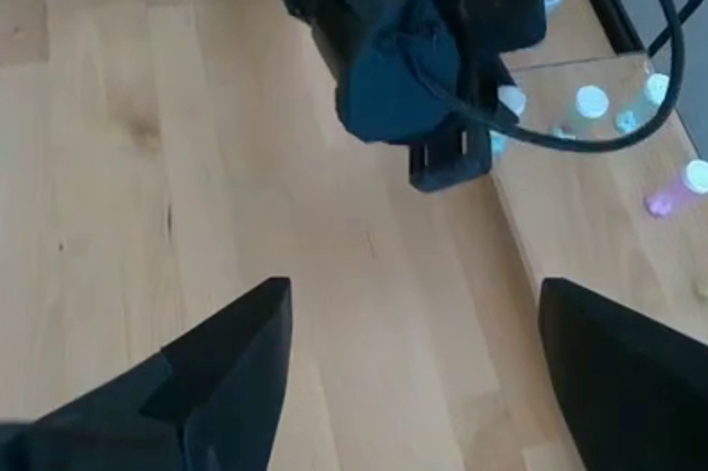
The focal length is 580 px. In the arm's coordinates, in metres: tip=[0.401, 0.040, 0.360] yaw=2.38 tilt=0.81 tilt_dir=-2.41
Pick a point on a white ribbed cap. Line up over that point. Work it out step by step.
White ribbed cap: at (588, 95)
Where the gripper would land: (330, 435)
Offset right in the picture ≈ 0.196 m
Offset up in the picture ≈ 0.249 m
Picture right, in the arm's axes = (cos(yaw), sin(yaw)) = (cos(2.38), sin(2.38)) = (-0.724, 0.690)
Picture up, in the arm's axes = (-sin(yaw), cos(yaw)) = (-0.690, -0.724)
Move = offset right × picture right + offset up × picture up = 0.196 × (-0.724, 0.690) + 0.249 × (-0.690, -0.724) = (-0.314, -0.045) m
Goal = tip + move = (0.401, 0.040) + (-0.314, -0.045) = (0.087, -0.005) m
Length of the move = √((-0.314)² + (-0.045)²) = 0.317 m
Lined up already (within 0.02 m)? 0.317 ≥ 0.02, so no
